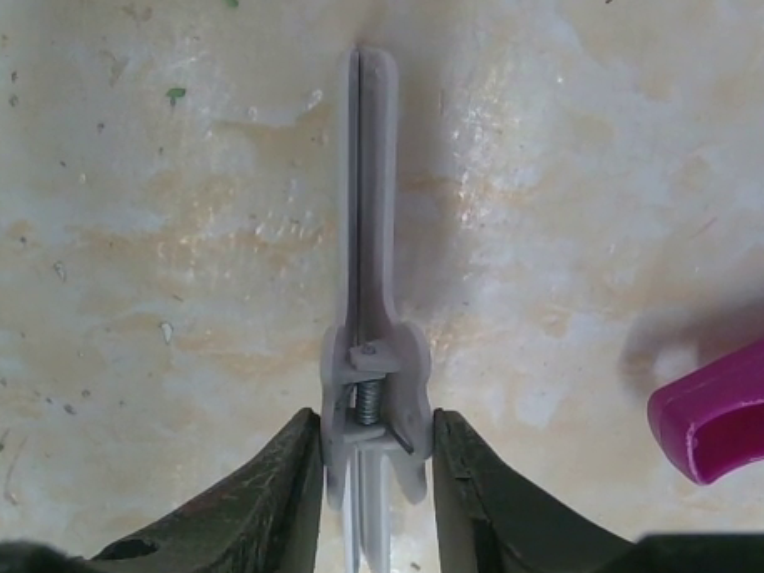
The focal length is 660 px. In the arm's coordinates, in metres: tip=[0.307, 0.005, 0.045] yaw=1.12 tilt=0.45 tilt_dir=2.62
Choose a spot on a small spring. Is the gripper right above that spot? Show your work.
Small spring: at (371, 390)
Where the gripper would land: (382, 421)
Error right in the picture ≈ -0.002 m
Error up in the picture ≈ 0.009 m
Picture right, in the arm's axes = (cos(yaw), sin(yaw)) = (cos(1.12), sin(1.12)) = (0.436, 0.900)
Picture up, in the arm's axes = (-sin(yaw), cos(yaw)) = (-0.900, 0.436)
Move = error right × picture right + error up × picture up = -0.002 × (0.436, 0.900) + 0.009 × (-0.900, 0.436) = (-0.009, 0.002) m
Target = tip + move = (0.307, 0.005) + (-0.009, 0.002) = (0.298, 0.007) m
Distance to move = √((-0.009)² + 0.002²) = 0.009 m
Lined up (within 0.02 m)? 0.009 < 0.02, so yes
